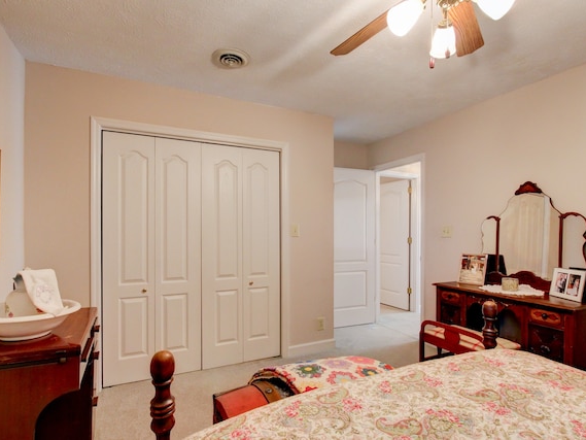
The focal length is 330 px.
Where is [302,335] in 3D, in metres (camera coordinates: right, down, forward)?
(0.09, 1.15, 3.31)

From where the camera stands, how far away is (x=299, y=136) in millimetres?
3311

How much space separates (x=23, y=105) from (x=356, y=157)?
3576 mm

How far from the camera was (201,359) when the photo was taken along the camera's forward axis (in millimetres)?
2871

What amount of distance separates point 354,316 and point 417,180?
2306 mm

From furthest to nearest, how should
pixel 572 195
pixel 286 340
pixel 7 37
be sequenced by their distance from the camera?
pixel 286 340
pixel 572 195
pixel 7 37

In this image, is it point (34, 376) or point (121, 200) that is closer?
point (34, 376)

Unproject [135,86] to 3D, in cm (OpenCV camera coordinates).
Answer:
(-125, -106, 260)

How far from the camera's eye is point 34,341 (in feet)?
4.25

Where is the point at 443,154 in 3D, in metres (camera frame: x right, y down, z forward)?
(1.57, -0.69, 3.50)

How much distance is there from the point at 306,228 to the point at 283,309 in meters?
0.82

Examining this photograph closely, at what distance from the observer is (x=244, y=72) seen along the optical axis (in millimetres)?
2481

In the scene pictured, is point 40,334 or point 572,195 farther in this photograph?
point 572,195

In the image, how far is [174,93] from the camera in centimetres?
274

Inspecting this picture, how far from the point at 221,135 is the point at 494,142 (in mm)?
2440

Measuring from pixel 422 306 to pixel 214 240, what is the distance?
2380mm

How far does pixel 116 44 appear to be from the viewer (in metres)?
2.09

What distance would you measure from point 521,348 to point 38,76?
3936 mm

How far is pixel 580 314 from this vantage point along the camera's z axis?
2134 millimetres

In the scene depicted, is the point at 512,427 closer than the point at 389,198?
Yes

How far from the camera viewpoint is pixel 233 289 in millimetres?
3009

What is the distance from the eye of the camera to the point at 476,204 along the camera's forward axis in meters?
3.19

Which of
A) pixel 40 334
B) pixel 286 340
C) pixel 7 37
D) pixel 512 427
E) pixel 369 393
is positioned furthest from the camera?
pixel 286 340
